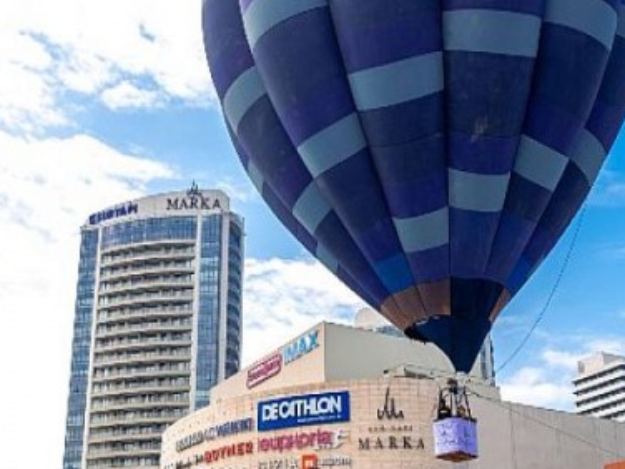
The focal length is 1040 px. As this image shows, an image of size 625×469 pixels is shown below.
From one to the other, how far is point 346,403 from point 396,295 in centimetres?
4000

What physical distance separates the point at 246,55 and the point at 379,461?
4026 centimetres

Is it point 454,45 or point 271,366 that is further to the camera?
point 271,366

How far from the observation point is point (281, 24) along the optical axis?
24.7 metres

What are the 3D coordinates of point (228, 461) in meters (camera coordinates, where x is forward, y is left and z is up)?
(67.03, 5.40, -14.58)

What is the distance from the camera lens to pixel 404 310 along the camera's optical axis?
25.1m

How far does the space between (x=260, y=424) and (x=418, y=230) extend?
44008 mm

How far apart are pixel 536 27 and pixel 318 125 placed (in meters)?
5.51

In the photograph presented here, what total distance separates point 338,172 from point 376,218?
4.75 ft

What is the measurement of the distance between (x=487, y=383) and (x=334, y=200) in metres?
49.4

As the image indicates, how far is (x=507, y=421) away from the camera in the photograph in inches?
2652

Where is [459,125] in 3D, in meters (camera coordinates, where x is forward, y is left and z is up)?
(23.77, -3.36, 2.49)

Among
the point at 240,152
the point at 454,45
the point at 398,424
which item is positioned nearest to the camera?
the point at 454,45

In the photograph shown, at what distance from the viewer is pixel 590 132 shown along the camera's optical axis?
26356mm

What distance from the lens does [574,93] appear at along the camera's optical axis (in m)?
24.7

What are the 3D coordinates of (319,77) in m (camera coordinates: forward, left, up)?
(24.44, -0.18, 3.70)

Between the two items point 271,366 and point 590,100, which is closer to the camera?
point 590,100

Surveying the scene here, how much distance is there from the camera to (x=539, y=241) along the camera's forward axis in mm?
26312

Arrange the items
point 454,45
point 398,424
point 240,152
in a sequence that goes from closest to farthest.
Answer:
1. point 454,45
2. point 240,152
3. point 398,424

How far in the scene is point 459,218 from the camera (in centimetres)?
2413

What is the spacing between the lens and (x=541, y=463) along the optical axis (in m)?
67.7

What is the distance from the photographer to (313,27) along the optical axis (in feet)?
79.8

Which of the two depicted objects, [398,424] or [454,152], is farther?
[398,424]
